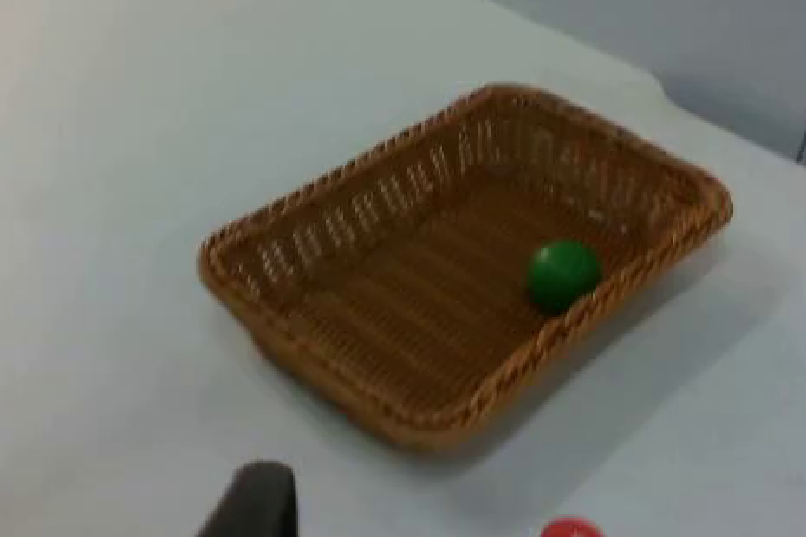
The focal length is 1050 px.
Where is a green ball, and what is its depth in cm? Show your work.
Position in the image: (564, 271)
Opposite edges: (531, 295), (592, 249)
Apparent span = sqrt((592 - 531)^2 + (295 - 249)^2) = 76 px
Real span ≈ 4.4 cm
Depth = focal length * real span / apparent span = 1050 * 4.4 / 76 = 60.8 cm
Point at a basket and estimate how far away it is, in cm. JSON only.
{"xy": [375, 281], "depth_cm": 65.4}
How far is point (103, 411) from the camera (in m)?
0.58
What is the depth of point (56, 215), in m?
0.72
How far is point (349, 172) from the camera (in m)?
0.65
